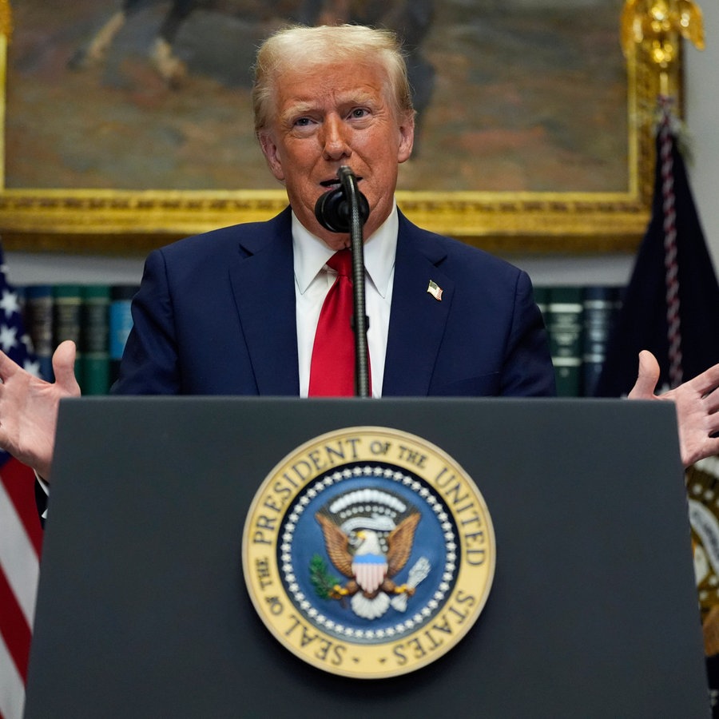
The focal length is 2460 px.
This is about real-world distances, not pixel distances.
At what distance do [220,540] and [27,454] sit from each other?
42.0 inches

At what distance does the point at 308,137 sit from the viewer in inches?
185

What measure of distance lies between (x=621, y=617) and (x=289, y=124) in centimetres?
222

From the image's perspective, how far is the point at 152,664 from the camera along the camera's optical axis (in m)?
2.61

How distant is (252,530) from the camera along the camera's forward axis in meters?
2.62

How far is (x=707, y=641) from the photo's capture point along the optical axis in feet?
25.3

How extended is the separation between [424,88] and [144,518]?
239 inches

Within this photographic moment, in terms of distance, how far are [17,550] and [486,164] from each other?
225 cm

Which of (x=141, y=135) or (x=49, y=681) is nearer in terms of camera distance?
(x=49, y=681)

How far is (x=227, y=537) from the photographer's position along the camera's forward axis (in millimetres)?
2674

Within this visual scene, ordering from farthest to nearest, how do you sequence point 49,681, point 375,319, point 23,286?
1. point 23,286
2. point 375,319
3. point 49,681

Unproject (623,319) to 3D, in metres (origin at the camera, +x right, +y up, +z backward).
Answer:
(0.86, 0.13, -8.02)

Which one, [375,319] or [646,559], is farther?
[375,319]

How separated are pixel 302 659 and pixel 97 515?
12.1 inches

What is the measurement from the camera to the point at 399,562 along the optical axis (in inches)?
103

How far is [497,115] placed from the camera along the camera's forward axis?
8.65 metres

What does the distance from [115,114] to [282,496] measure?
5.98m

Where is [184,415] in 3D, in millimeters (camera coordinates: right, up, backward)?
(-197, -62, -2766)

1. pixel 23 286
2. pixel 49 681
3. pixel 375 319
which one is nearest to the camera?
pixel 49 681

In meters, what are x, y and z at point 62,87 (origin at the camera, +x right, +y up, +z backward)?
(-1.03, 0.94, -8.50)

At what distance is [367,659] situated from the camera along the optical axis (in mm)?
2572

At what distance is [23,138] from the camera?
8.45m

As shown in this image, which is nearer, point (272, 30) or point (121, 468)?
point (121, 468)
